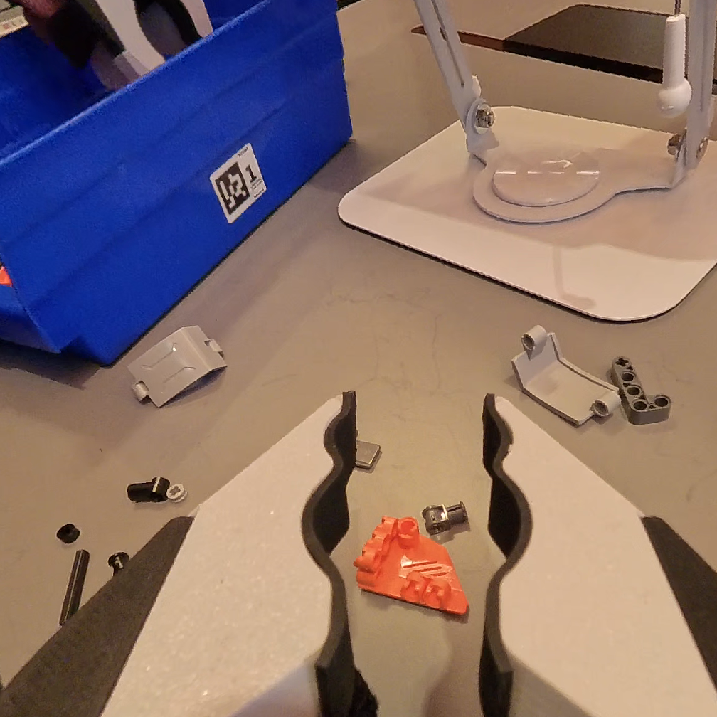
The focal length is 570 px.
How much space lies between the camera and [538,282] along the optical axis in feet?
0.938

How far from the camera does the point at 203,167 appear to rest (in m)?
0.350

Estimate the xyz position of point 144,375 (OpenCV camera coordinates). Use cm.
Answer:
(-10.1, 1.2, 29.1)

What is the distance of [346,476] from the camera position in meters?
0.126

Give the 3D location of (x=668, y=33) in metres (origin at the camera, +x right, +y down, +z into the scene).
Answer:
(0.092, -0.093, 0.178)

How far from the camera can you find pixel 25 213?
0.271m

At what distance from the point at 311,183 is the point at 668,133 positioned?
234 mm

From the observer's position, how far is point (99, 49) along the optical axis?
432 millimetres

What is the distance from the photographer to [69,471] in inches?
10.73

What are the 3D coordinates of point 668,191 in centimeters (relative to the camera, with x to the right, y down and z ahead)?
(17.1, -8.8, 31.6)

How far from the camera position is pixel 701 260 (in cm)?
26.8

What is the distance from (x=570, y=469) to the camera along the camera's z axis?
0.099 m

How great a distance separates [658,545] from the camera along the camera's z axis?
0.261 ft
